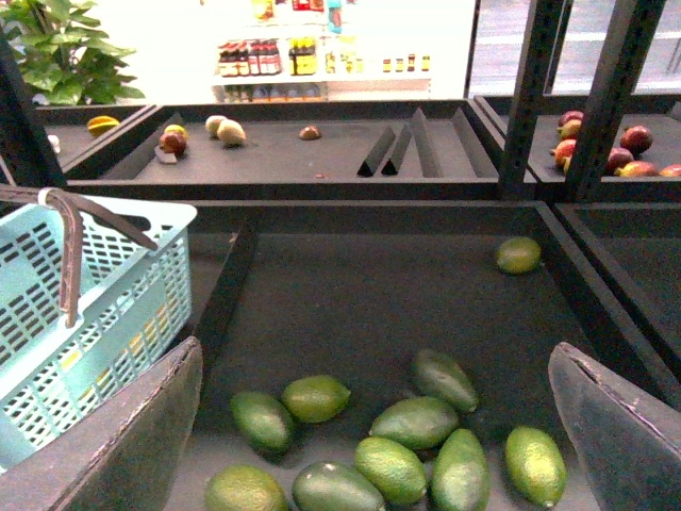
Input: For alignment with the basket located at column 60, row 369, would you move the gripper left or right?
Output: Left
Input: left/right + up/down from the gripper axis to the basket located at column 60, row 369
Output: Left by 28.4cm, then down by 22.9cm
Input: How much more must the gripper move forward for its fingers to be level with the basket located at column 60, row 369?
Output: 22.6cm
